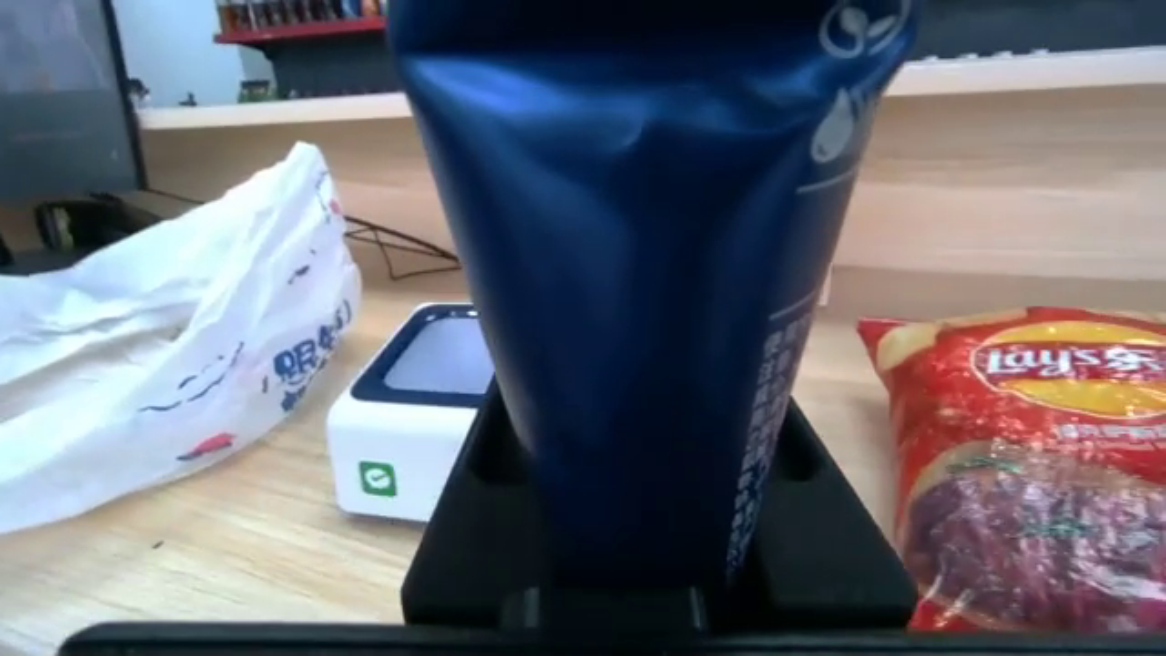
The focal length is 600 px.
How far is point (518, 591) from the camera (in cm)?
6.6
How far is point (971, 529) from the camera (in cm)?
19.0
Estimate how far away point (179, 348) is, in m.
0.299
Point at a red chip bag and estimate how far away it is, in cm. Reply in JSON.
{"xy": [1030, 465], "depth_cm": 19.7}
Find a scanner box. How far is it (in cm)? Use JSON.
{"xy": [410, 429], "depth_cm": 25.5}
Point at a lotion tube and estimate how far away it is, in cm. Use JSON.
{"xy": [656, 274], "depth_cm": 4.5}
